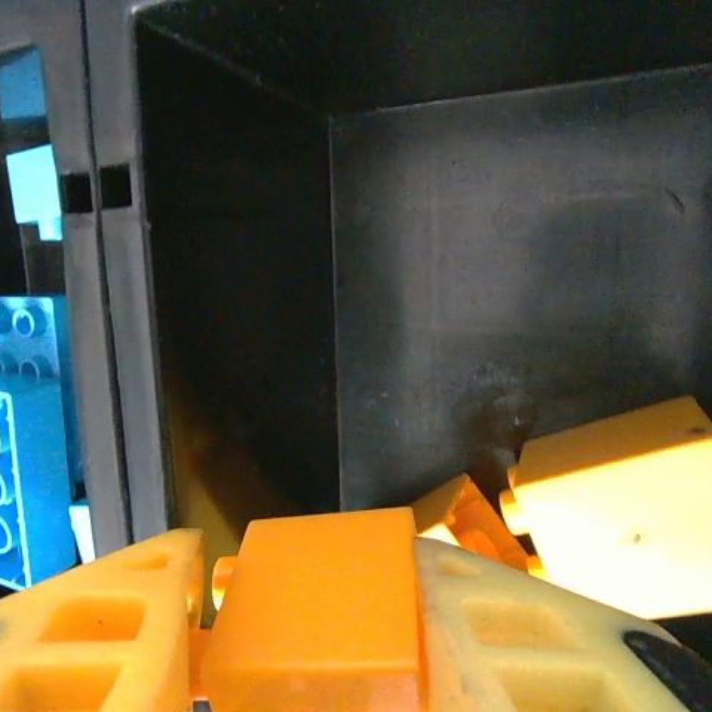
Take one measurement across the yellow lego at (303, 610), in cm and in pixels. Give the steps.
Physical span ~ 2.8 cm
Endpoints: (220, 610), (422, 610)
Span in the image = 422 - 220 = 202 px
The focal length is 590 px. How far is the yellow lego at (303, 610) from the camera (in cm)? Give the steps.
Distance from the camera = focal length * physical span / span in the image = 590 * 2.8 / 202 = 8.2 cm
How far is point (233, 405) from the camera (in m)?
0.119
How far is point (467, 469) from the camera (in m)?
0.152
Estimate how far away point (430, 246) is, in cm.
14.7
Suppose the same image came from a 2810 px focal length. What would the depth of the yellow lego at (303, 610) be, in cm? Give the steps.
Distance from the camera = focal length * physical span / span in the image = 2810 * 2.8 / 202 = 39.0 cm
